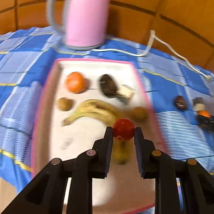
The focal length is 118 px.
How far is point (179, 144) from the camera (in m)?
0.207
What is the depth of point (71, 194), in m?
0.040
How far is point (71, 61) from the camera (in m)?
0.250
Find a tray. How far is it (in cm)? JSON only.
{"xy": [127, 75], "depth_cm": 29.2}
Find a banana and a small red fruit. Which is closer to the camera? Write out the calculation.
Banana: at (89, 112), depth ≈ 18.4 cm
Small red fruit: at (123, 126), depth ≈ 11.9 cm
Depths: 11.9 < 18.4
Closer: small red fruit
